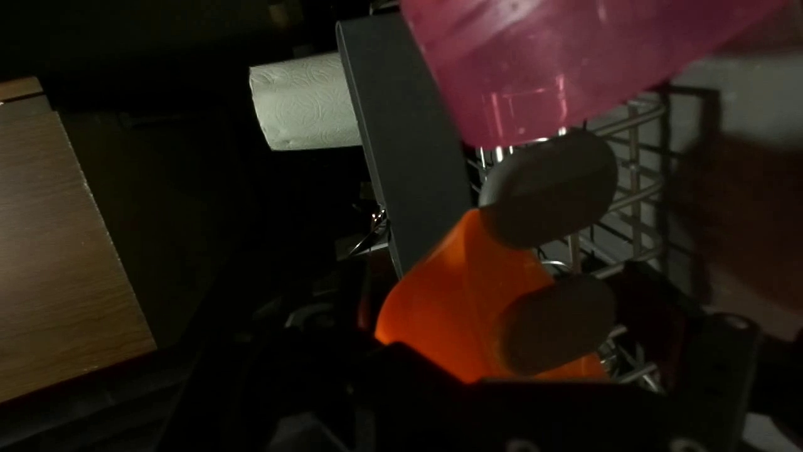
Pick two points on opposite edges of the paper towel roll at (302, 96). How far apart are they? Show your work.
Actual span ≈ 12.9 cm
Endpoints: (296, 60), (311, 148)
Apparent span = √((311 − 296)² + (148 − 60)²) = 89 px
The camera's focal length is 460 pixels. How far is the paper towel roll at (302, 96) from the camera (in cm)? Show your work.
Depth = focal length × actual span ÷ apparent span = 460 × 12.9 ÷ 89 = 66.7 cm
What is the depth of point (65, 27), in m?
1.378
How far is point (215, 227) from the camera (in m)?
1.092
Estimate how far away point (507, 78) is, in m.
0.102
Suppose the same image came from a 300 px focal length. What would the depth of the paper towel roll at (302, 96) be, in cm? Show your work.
Depth = focal length × actual span ÷ apparent span = 300 × 12.9 ÷ 89 = 43.5 cm
